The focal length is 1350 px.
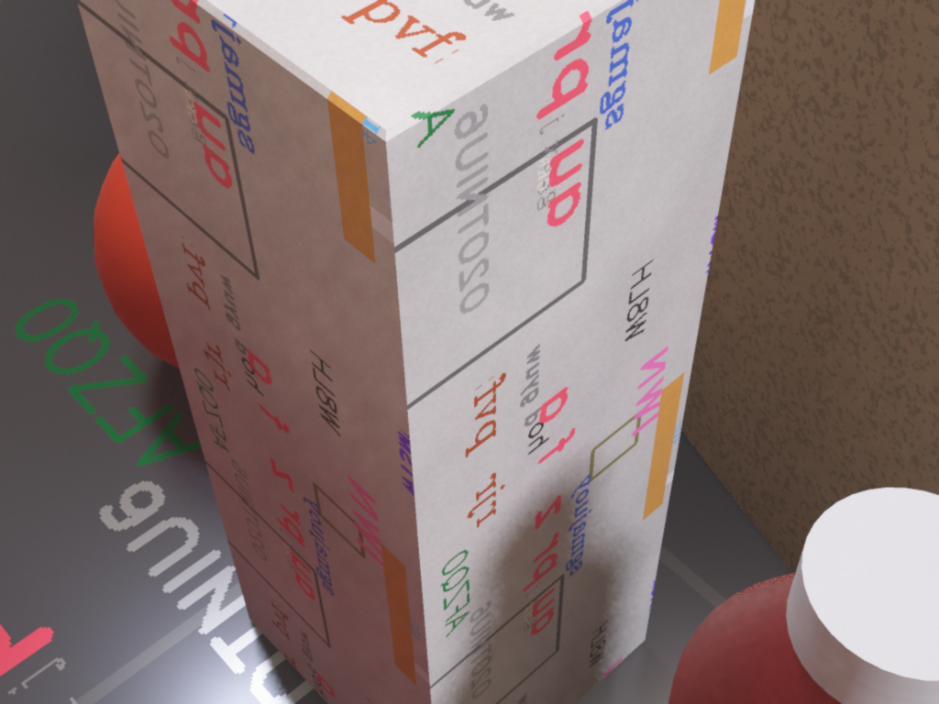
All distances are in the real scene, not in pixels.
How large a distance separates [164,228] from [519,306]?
0.226ft

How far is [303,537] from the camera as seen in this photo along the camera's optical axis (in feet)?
0.876

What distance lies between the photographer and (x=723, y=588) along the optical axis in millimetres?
349

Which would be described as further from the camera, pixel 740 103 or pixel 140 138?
pixel 740 103

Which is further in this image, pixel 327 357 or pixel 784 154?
pixel 784 154

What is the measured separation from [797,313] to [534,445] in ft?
0.326

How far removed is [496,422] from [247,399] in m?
0.056

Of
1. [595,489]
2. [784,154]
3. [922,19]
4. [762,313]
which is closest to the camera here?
[922,19]

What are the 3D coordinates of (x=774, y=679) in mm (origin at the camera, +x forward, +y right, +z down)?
(196, 44, 48)

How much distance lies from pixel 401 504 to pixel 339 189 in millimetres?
64

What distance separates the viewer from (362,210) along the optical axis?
0.168 m

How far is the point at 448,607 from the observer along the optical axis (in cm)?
24.1

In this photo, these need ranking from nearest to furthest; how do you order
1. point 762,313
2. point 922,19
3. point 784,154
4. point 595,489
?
1. point 922,19
2. point 595,489
3. point 784,154
4. point 762,313

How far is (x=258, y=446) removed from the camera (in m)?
0.257

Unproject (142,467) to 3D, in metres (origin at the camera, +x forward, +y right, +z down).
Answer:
(0.377, -0.092, 0.032)

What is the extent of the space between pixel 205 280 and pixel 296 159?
0.059m

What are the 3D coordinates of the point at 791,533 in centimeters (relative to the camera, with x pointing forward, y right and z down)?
(34.2, 8.2, 4.6)

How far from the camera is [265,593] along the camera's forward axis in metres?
0.316

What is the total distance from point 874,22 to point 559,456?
0.315ft

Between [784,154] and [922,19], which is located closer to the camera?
[922,19]

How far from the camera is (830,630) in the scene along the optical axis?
0.177m

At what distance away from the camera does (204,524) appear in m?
0.364

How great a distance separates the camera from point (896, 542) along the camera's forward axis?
186 mm
